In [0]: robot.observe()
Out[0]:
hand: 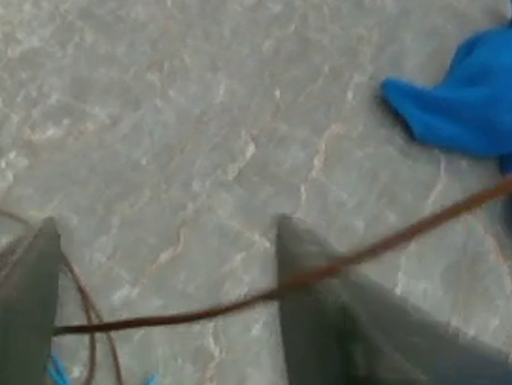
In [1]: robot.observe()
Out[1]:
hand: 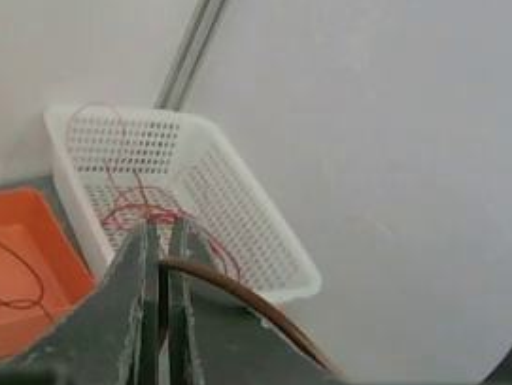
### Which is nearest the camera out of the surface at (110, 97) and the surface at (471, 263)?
The surface at (471, 263)

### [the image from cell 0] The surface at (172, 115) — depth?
40.6 cm

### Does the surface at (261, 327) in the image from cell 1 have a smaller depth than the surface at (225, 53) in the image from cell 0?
Yep

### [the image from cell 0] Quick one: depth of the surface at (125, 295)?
33.1 cm

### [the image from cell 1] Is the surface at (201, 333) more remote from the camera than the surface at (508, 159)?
Nope

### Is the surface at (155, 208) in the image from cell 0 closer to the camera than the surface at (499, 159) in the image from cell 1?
Yep

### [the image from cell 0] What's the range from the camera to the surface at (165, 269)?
34.8 cm

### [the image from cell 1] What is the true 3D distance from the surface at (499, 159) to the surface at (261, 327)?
76.7 cm

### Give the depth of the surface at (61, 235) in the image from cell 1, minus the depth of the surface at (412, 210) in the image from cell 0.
37.5 cm

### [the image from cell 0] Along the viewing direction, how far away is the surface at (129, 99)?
39.9 cm

